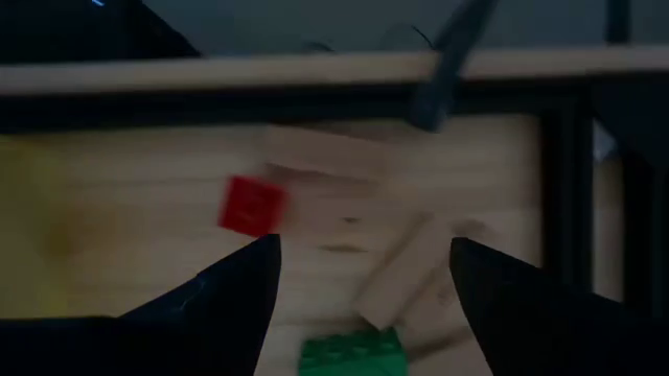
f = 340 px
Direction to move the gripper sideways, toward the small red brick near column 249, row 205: left.
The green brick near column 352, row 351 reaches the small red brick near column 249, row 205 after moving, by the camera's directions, 60 millimetres left, 86 millimetres up and 3 millimetres back.
